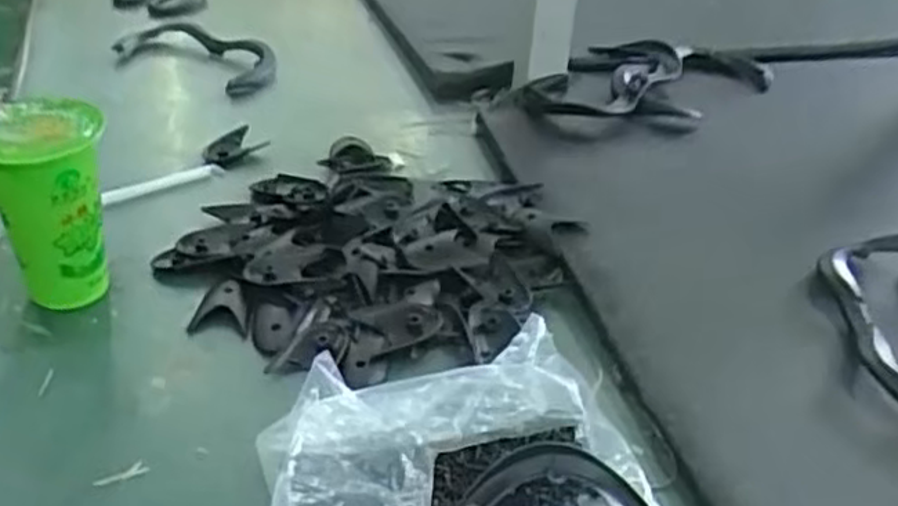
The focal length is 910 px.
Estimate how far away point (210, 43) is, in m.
0.965
